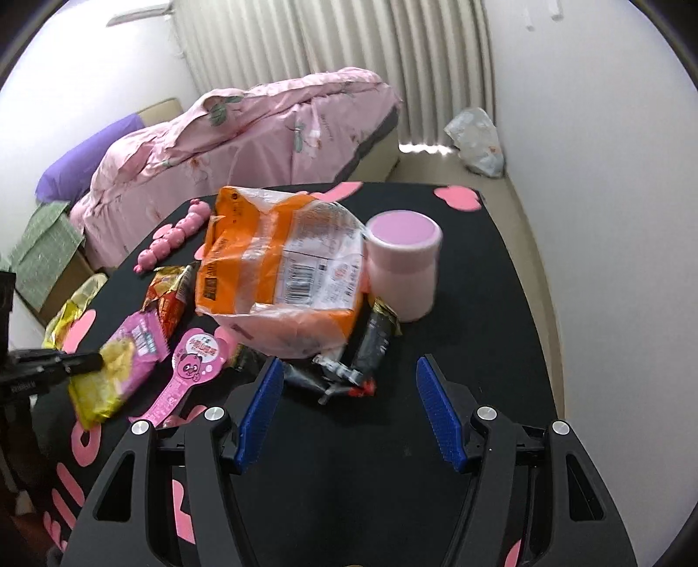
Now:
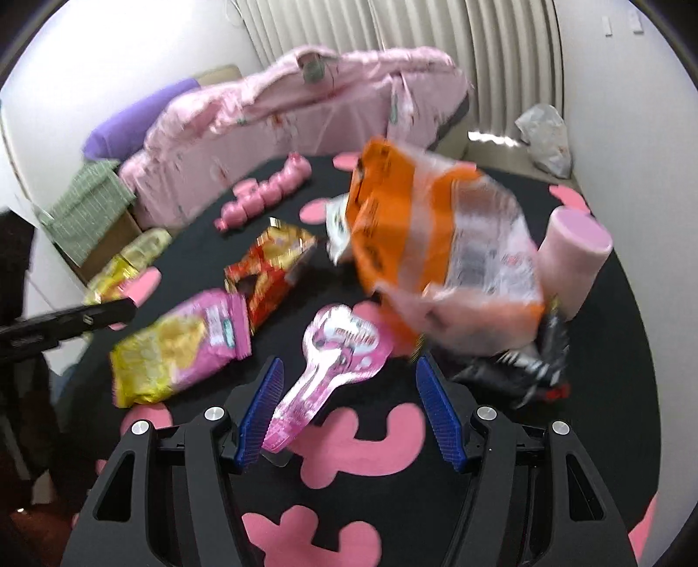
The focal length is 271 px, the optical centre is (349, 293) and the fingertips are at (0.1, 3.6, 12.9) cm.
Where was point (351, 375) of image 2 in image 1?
[199, 378]
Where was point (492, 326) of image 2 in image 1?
[287, 333]
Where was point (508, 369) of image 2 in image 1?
[313, 369]
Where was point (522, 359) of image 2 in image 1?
[326, 360]
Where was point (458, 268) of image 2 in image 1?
[286, 285]
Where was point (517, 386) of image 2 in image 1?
[322, 384]
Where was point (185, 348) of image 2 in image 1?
[122, 365]
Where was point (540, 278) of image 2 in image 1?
[361, 284]
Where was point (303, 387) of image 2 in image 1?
[169, 389]
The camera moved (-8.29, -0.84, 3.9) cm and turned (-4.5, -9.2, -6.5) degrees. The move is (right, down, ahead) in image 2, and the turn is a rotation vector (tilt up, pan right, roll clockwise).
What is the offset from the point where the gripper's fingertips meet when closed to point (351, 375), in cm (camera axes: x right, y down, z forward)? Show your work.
Match in image 1: (199, 378)
Lens distortion: too large to triangulate
Depth by eye ≈ 13.8 cm
Right of the camera = (x - centre x) × depth / focal length = (351 - 349) × 13.8 / 271 = 0.1 cm
Down from the camera = (y - centre y) × depth / focal length = (375 - 293) × 13.8 / 271 = 4.2 cm
From the fingertips = (right, down, depth) - fingertips = (0.1, 4.2, 13.8) - (0.1, 3.6, 12.9) = (0.0, 0.6, 0.9) cm
Would closing now pinch that exact spot? maybe
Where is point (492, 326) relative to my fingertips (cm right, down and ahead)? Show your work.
Match in image 1: (287, 333)
Lens distortion: too large to triangulate
Depth by eye ≈ 12.5 cm
Right of the camera ≈ 7.4 cm
Down from the camera ≈ 1.7 cm
From the fingertips = (right, down, depth) - fingertips = (7.4, 1.7, 12.5) - (0.1, 3.6, 12.9) = (7.3, -1.9, -0.4) cm
Would closing now pinch that exact spot? no
